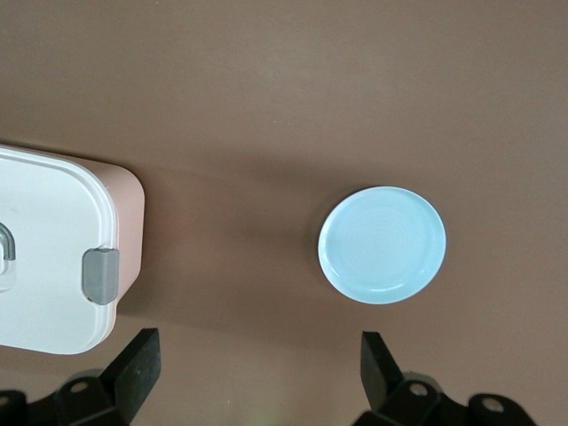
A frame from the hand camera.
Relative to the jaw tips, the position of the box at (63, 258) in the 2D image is higher.
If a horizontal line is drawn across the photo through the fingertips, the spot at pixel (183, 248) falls above it.
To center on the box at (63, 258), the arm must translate left.
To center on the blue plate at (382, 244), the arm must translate right.
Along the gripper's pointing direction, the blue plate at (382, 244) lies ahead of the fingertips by 35 cm.
